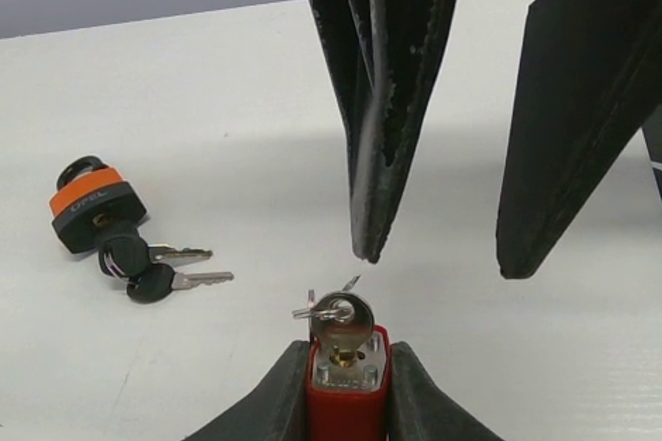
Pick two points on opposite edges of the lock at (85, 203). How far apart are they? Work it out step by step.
Real size ≈ 4.4 cm
Edges: (52, 222), (126, 181)
Apparent size = √((126 - 52)² + (222 - 181)²) = 85 px
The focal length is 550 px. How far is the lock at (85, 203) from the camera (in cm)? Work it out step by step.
Distance from the camera = focal length × real size / apparent size = 550 × 4.4 / 85 = 28.5 cm
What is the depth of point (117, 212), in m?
0.30
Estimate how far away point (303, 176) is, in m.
0.31
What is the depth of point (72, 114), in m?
0.40
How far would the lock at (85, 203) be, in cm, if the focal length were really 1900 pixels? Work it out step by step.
Distance from the camera = focal length × real size / apparent size = 1900 × 4.4 / 85 = 98.4 cm
